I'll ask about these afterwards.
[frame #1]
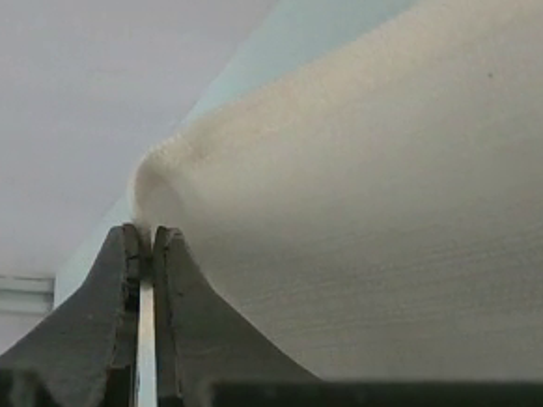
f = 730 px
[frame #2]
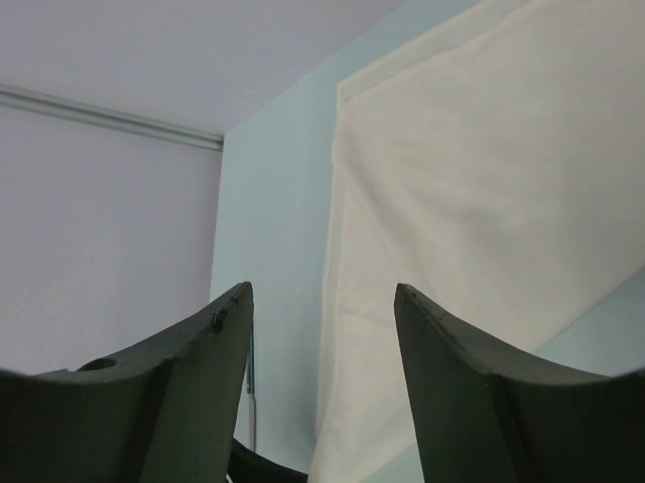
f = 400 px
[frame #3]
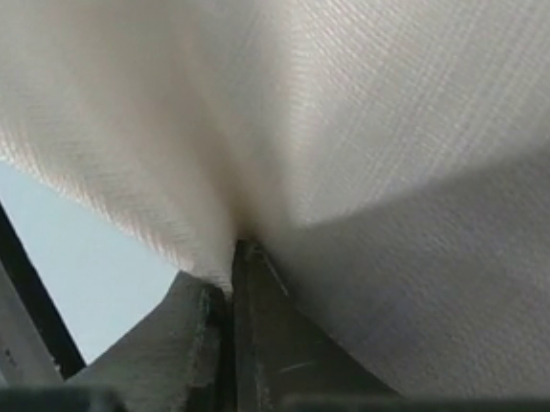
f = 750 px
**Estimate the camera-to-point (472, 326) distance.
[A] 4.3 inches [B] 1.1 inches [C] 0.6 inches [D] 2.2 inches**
A

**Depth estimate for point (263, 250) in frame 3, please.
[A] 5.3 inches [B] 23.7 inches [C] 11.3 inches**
A

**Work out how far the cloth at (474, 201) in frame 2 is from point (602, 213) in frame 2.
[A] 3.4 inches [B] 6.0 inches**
A

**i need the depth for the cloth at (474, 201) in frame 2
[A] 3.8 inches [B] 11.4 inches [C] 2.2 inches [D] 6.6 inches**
B

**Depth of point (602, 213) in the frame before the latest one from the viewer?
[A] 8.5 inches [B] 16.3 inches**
A

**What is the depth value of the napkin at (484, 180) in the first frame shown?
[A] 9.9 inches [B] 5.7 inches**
B

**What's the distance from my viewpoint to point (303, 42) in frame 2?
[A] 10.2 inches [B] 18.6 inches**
B

